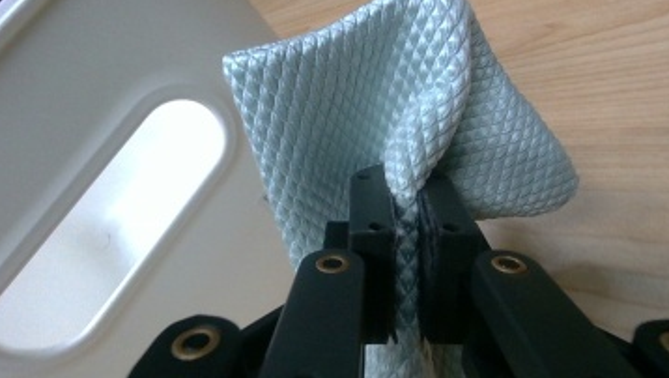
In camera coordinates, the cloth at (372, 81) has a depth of 3.7 inches.
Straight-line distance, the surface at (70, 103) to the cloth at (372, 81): 3.9 inches.
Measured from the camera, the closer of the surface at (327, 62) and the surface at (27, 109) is the surface at (327, 62).
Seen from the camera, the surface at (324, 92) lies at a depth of 3.6 inches.
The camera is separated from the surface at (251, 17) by 6.2 inches.
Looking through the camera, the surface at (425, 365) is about 3.3 inches away.
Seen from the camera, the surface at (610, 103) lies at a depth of 6.2 inches.
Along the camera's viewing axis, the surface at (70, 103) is 5.2 inches out.
